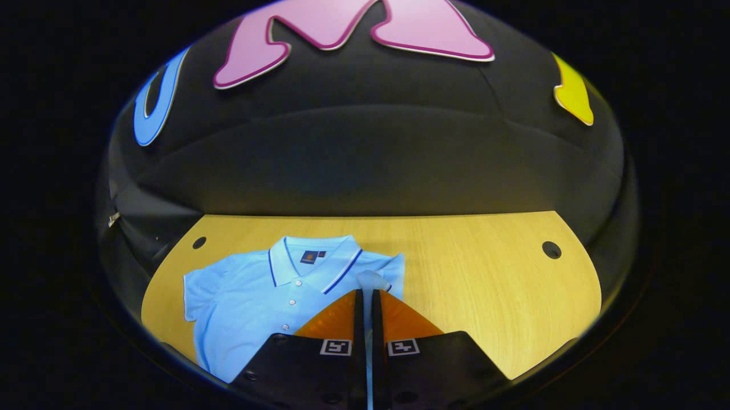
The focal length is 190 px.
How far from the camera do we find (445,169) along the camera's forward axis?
0.834ft

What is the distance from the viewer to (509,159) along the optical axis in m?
0.217

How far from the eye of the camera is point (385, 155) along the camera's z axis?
24.1 cm

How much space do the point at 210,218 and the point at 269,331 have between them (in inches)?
18.18

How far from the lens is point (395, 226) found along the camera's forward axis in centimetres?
34.8

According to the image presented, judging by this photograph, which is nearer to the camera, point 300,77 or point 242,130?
point 300,77

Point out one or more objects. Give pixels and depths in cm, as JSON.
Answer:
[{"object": "tabletop", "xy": [485, 273], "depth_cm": 22.6}, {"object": "shirt", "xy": [251, 296], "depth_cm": 22.7}]

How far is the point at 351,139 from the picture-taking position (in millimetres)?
223

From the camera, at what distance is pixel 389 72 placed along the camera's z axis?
0.145 m

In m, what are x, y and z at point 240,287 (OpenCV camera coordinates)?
(-0.223, 0.156, 0.240)

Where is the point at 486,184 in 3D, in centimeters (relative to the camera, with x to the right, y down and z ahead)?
(21.0, -5.1, 26.7)

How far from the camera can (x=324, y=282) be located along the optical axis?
253mm

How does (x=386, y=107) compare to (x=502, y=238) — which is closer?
(x=386, y=107)

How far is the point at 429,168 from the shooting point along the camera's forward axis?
0.839 ft

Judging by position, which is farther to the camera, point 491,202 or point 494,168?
point 491,202

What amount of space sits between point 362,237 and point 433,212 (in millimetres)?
149

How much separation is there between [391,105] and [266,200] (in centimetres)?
30.7

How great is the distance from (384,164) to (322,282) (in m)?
0.221
